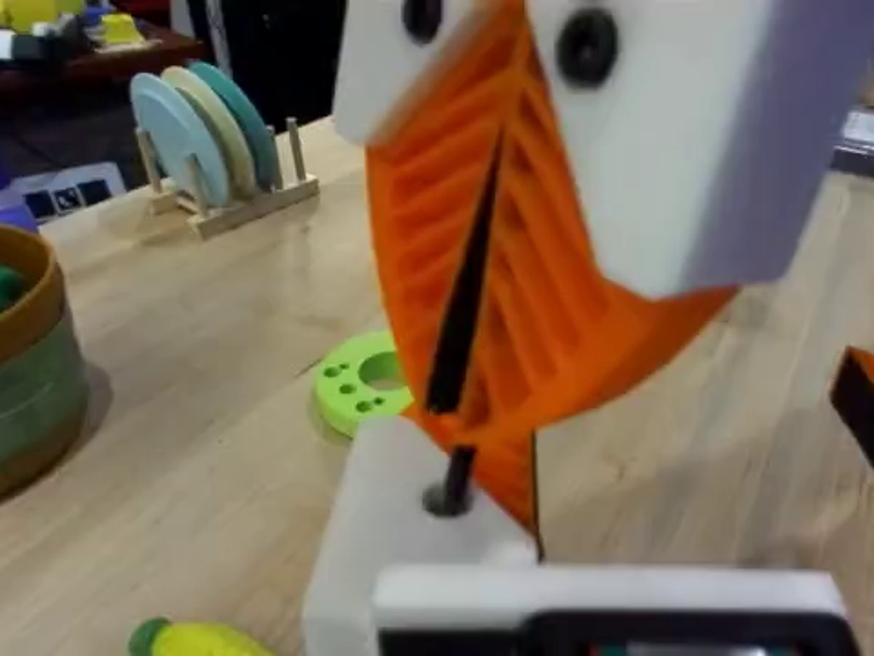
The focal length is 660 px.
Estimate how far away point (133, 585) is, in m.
0.305
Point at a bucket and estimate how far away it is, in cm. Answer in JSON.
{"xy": [10, 394], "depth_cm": 31.4}
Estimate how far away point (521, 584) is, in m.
0.091
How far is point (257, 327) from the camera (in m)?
0.467
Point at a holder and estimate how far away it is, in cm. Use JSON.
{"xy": [255, 208], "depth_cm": 59.3}
